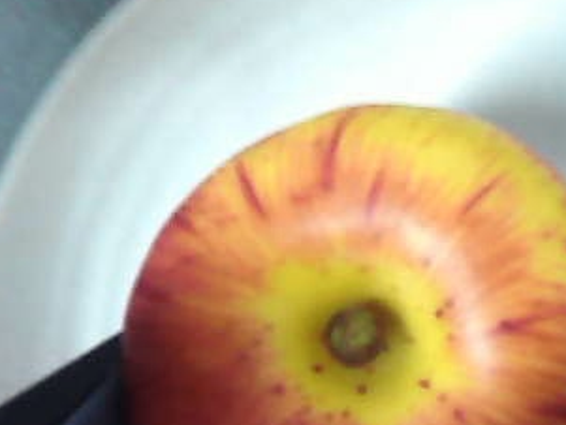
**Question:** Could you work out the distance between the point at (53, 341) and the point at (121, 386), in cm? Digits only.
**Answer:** 9.3

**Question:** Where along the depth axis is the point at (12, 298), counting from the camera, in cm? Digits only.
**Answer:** 19.5

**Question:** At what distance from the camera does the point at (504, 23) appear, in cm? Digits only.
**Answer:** 18.0

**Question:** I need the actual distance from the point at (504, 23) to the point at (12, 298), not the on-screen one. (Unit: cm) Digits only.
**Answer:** 12.3

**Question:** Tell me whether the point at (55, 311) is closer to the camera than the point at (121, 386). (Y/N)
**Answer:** N

